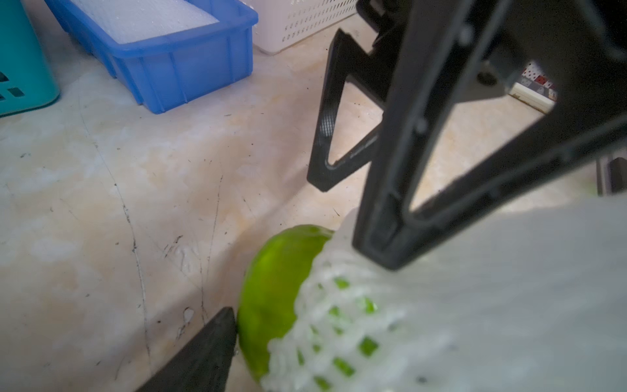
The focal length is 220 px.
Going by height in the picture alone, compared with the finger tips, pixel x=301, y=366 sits lower.
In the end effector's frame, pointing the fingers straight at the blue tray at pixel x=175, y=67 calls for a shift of 4.8 inches to the left and 3.7 inches up.
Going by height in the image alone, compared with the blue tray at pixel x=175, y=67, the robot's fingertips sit lower.
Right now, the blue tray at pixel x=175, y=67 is 8.5 inches from the gripper tips.
